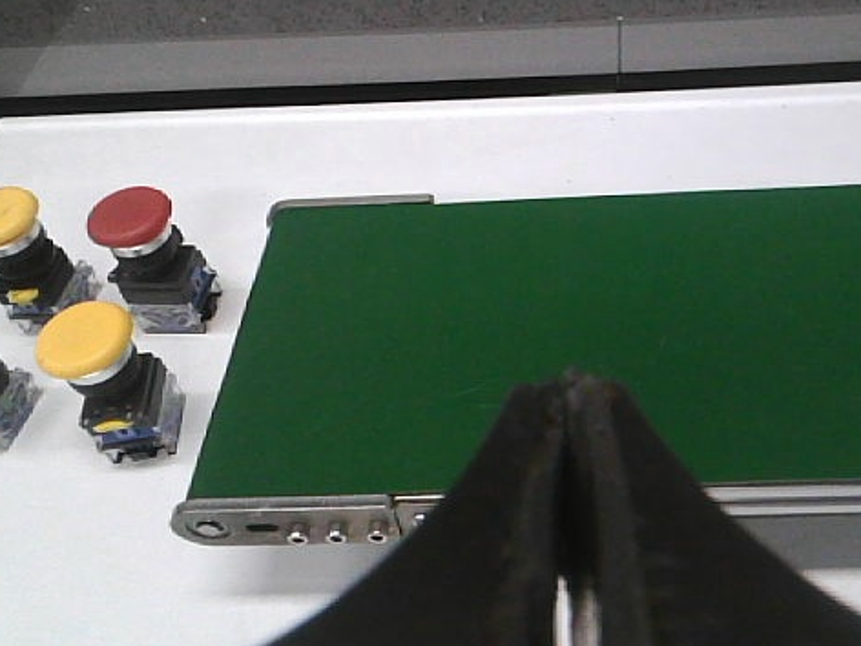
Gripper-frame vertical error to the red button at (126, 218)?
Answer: Move the gripper 2.6 inches down.
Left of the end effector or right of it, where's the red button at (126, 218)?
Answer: Looks like left.
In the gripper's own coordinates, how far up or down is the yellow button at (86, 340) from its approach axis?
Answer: Move 3.8 inches down.
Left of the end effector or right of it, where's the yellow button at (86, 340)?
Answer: Looks like left.
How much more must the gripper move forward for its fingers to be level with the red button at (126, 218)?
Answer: I'd say 11.8 inches.
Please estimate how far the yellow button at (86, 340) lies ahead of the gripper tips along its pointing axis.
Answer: The yellow button at (86, 340) is 9.3 inches ahead.
